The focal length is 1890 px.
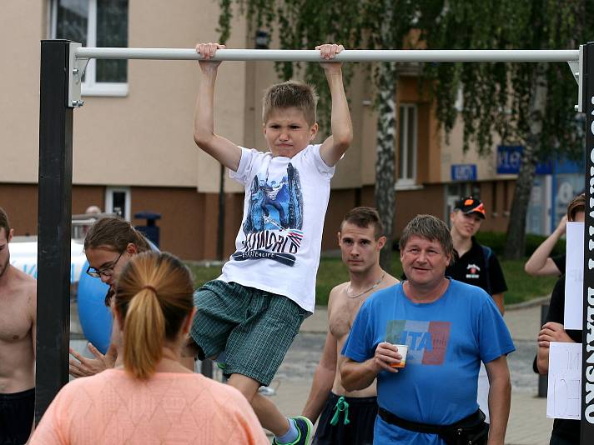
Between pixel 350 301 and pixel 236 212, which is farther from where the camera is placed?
pixel 236 212

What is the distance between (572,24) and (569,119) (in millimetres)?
5701

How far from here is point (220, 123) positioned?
35.3 metres

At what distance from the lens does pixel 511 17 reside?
28836mm

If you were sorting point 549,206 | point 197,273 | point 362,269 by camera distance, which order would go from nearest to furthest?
point 362,269 → point 197,273 → point 549,206

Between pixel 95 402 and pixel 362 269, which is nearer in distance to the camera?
pixel 95 402

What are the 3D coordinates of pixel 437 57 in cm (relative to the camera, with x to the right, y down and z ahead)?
(57, -68, 769)

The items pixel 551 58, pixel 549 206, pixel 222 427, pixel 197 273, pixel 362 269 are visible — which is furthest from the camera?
pixel 549 206

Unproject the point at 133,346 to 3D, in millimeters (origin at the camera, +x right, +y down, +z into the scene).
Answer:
(-454, 345, 5251)

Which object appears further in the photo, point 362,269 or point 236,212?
point 236,212

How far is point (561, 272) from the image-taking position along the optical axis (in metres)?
11.3

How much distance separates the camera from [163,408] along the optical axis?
5.23m

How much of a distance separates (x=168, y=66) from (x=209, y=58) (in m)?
27.6

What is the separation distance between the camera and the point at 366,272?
10.5 meters

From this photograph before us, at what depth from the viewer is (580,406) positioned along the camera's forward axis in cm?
758

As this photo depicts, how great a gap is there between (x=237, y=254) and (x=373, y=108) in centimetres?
2279

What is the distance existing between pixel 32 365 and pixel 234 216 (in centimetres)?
2549

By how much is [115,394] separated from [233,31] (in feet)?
98.1

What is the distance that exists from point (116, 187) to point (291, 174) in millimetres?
28526

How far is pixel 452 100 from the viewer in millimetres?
33782

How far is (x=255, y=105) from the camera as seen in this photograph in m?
35.8

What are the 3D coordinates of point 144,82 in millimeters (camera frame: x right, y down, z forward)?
(-2882, -2661, 35678)

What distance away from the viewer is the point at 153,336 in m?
5.27
